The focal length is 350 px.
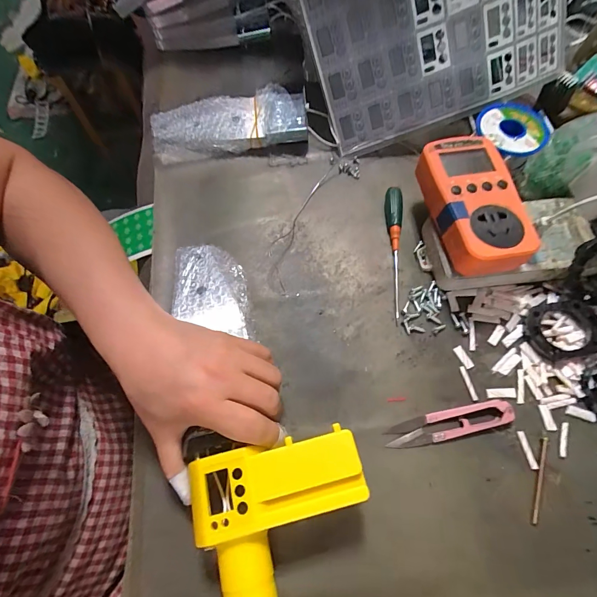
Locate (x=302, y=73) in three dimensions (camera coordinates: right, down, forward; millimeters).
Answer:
(5, -295, 454)

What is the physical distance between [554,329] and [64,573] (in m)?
0.465

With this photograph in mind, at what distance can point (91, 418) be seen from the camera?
319mm

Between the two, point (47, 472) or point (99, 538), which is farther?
point (99, 538)

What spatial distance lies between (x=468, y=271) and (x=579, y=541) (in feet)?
0.696

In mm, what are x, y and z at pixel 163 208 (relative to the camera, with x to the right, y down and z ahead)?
(-143, -95, 366)

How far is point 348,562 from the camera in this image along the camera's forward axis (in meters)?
0.241

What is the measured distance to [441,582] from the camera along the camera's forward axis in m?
0.238

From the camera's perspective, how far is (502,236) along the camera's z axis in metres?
0.275

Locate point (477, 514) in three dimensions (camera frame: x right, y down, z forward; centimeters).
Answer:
(13.2, 16.0, 25.6)

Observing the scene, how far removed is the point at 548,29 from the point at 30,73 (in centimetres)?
177.4

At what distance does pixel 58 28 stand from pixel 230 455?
4.516ft

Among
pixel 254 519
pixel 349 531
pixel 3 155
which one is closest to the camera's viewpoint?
pixel 254 519

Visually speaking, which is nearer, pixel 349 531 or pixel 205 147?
pixel 349 531

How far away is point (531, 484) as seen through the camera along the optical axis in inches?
10.39

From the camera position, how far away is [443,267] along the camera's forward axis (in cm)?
31.5

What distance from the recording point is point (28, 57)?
135.1cm

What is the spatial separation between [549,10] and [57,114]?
5.921 ft

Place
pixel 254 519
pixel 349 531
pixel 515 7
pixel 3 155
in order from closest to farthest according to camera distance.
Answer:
pixel 254 519 → pixel 349 531 → pixel 3 155 → pixel 515 7

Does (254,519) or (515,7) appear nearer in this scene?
(254,519)

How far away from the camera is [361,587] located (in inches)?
9.29

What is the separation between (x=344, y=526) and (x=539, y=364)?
21.0 centimetres

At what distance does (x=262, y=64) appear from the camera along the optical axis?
0.467 meters
